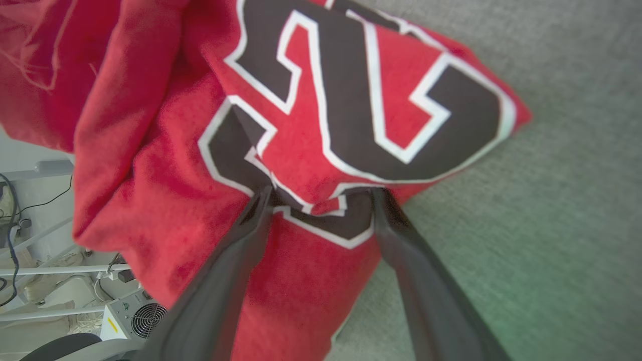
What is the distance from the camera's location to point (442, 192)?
0.072 metres

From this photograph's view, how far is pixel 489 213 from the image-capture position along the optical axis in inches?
2.55

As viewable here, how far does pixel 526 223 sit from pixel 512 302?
24 millimetres

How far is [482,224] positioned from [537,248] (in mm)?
14

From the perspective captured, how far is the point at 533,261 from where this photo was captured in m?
0.062

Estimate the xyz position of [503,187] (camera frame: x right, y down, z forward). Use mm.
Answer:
(48, 3, 62)

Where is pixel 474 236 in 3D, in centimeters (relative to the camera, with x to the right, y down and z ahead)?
(4.4, 1.7, 6.8)

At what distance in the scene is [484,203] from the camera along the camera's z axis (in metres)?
0.065

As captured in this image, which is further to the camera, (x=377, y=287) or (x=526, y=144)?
(x=377, y=287)

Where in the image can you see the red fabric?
(150,125)

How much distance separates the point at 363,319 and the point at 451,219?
5.3cm

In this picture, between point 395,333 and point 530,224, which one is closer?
point 530,224

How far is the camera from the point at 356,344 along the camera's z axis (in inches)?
3.89

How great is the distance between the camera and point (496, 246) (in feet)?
0.214

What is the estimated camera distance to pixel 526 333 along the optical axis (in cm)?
6.6

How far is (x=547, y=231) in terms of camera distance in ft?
0.194

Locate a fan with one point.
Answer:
[149, 320]

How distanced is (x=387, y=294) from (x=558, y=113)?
7.2 centimetres

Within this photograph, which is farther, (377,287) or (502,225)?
(377,287)
